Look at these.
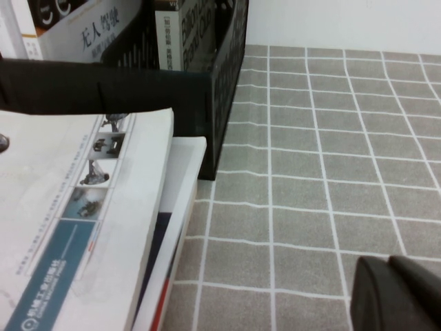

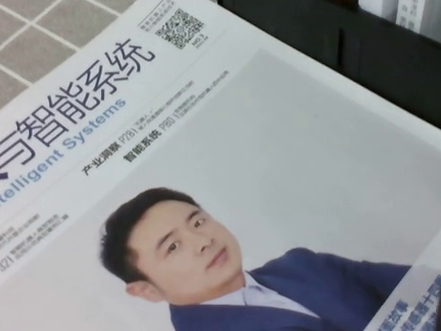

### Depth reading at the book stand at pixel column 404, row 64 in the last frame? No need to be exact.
Roughly 27 cm from the viewpoint.

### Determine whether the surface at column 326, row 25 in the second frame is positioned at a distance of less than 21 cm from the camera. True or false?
false

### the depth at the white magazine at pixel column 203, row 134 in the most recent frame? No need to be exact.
Maybe 31 cm.

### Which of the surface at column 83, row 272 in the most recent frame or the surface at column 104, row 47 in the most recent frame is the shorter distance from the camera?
It looks like the surface at column 83, row 272 in the most recent frame is nearer.

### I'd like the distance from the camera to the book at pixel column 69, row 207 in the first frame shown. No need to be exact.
Around 25 cm.

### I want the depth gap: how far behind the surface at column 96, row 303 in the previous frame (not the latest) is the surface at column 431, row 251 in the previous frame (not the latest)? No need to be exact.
The surface at column 431, row 251 in the previous frame (not the latest) is 11 cm farther back.

